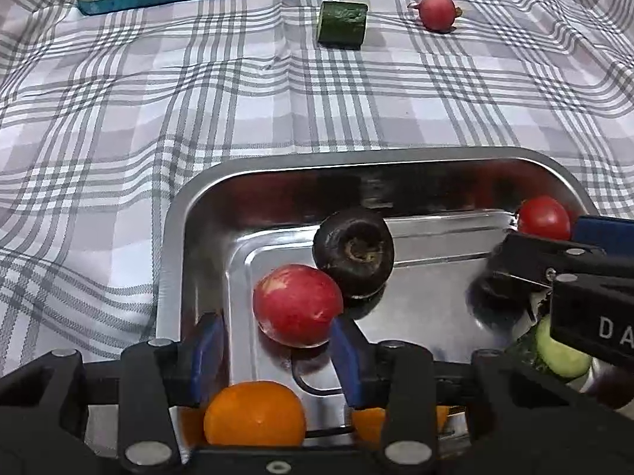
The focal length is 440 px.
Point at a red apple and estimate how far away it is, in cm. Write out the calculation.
Location: (296, 306)
Edges: (276, 343), (314, 268)
Size in the image = sqrt((314 - 276)^2 + (343 - 268)^2) = 84 px
Actual size: about 3.8 cm
Distance = focal length * actual size / size in the image = 440 * 3.8 / 84 = 19.9 cm
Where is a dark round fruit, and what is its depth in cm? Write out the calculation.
Location: (354, 257)
Edges: (328, 217), (385, 283)
Size in the image = sqrt((385 - 328)^2 + (283 - 217)^2) = 87 px
Actual size: about 4.4 cm
Distance = focal length * actual size / size in the image = 440 * 4.4 / 87 = 22.3 cm
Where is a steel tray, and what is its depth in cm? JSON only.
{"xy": [182, 213], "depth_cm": 22.4}
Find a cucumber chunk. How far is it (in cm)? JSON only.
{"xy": [343, 23], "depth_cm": 32.4}
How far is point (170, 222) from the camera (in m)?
0.221
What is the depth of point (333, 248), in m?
0.214
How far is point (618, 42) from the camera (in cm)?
38.3
